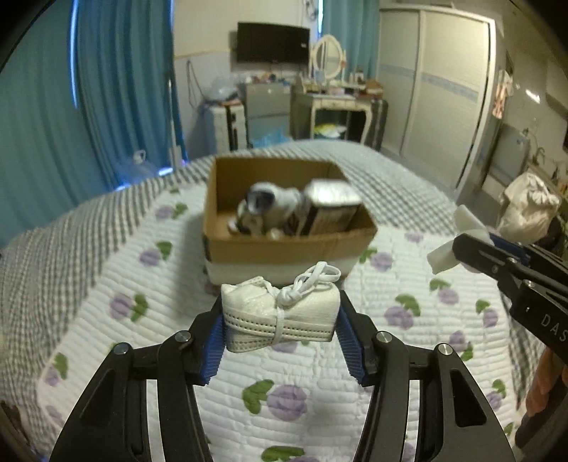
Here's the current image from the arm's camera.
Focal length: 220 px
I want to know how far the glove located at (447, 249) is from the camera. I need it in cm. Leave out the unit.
12.6
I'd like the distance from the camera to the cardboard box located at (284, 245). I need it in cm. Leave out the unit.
23.8
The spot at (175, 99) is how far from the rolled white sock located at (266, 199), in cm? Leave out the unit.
195.5
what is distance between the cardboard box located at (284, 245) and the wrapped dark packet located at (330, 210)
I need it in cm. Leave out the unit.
8.8
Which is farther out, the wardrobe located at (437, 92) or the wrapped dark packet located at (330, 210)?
wardrobe
